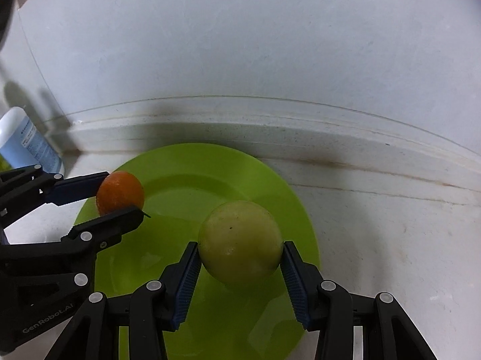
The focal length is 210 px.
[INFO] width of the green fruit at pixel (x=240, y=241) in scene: 0.04 m
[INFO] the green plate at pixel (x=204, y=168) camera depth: 0.18 m
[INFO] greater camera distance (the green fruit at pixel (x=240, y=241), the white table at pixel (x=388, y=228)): the white table
